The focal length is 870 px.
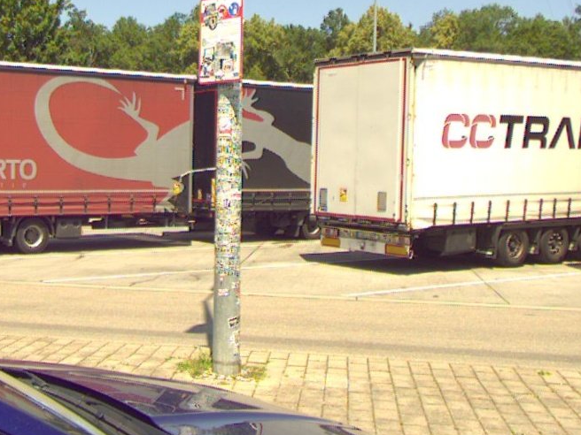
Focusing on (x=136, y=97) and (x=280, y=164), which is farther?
(x=280, y=164)

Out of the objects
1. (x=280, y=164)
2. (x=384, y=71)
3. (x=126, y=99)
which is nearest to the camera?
(x=384, y=71)

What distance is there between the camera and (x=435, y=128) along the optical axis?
17.1 metres

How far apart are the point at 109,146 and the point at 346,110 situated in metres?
5.60

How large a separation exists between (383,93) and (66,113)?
22.6ft

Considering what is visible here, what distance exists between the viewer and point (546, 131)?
63.0 ft

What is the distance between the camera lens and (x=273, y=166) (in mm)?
22582

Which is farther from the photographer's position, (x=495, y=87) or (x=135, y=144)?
(x=135, y=144)

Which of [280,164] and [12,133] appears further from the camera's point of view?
[280,164]

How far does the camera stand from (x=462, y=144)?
17701 mm

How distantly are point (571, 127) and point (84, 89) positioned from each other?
34.1ft

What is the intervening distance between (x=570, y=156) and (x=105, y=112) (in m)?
9.98

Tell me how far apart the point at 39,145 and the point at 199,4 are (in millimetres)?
12815

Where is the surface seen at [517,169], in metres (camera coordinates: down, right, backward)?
(-0.93, 4.39, -18.72)

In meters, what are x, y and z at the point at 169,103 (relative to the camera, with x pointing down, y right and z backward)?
(-2.61, -2.91, -20.64)

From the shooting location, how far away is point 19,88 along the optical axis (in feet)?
59.0

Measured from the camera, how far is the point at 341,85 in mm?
17542

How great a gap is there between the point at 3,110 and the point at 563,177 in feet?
39.1

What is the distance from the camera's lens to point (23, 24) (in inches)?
1635

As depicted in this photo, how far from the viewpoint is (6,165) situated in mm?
17975

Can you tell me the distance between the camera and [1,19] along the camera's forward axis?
41.5 metres

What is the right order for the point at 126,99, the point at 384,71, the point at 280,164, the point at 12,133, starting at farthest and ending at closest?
the point at 280,164 → the point at 126,99 → the point at 12,133 → the point at 384,71

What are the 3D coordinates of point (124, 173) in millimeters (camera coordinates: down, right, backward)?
(-970, -3871, -19906)
